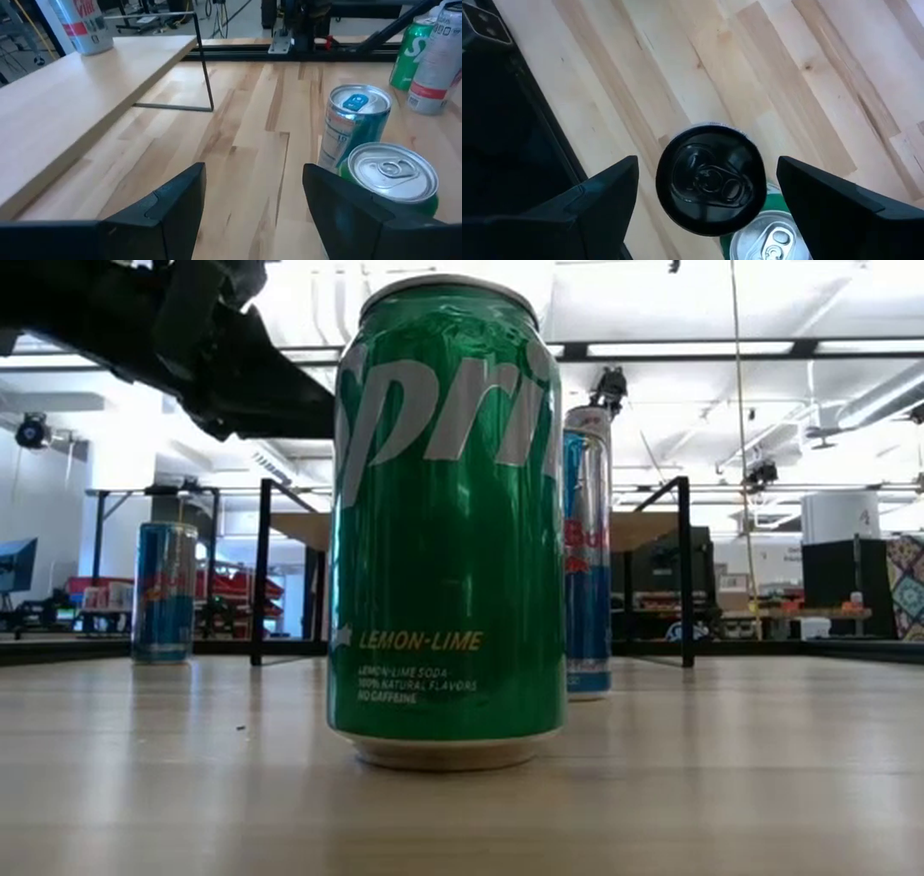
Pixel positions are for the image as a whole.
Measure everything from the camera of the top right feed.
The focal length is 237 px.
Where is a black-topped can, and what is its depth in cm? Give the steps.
Location: (711, 179)
Edge pixels: (711, 125), (711, 235)
Size in pixels = 235 - 125 = 110 px
True size ≈ 5.7 cm
Distance from the camera = focal length * true size / size in pixels = 237 * 5.7 / 110 = 12.3 cm
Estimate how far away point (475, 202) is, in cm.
30.2
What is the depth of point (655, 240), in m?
0.285
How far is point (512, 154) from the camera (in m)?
0.295
